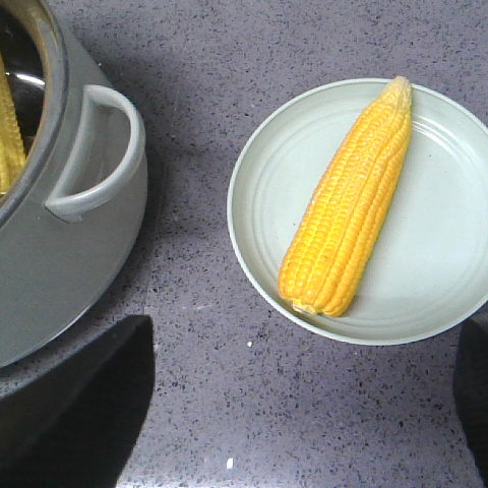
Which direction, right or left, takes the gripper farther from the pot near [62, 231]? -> right
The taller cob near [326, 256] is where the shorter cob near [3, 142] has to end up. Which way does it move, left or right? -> right
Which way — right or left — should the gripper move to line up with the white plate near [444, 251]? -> right
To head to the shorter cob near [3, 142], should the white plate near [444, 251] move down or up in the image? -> up
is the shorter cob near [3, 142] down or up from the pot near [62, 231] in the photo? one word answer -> up
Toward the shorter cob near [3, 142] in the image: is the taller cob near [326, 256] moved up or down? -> up
